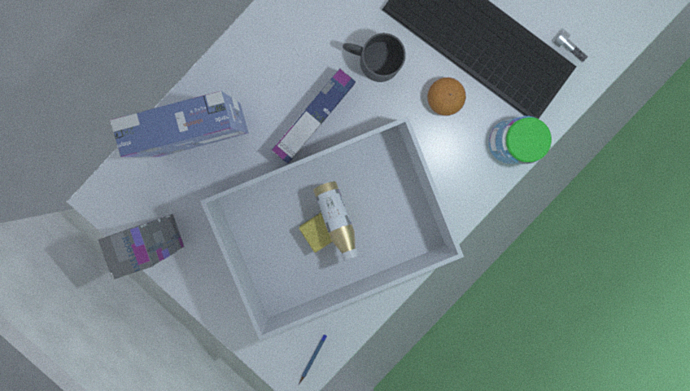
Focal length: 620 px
Q: what depth is the keyboard at x=488, y=49 at
In inches, please.
A: Close to 45.3in.
Q: Along the optical axis, what's the offset from the jar at x=520, y=140 to the spot at pixel x=551, y=308? In inches, please.
A: Approximately 10.9in.
Q: Range to the box at x=313, y=116? In inches, please.
A: About 44.1in from the camera.
Q: Which of the spot at pixel x=119, y=145 or the spot at pixel x=384, y=204 is the shorter distance from the camera?
A: It looks like the spot at pixel x=119, y=145 is nearer.
Q: depth of the spot at pixel x=257, y=322
In inches, please.
A: Somewhere near 42.2in.
Q: How far is the keyboard at x=488, y=49 to the box at x=313, y=116? In inches, please.
A: That's roughly 13.7in.
Q: What's the camera depth reading for the spot at pixel x=300, y=63? In inches, please.
A: The spot at pixel x=300, y=63 sits about 45.7in away.
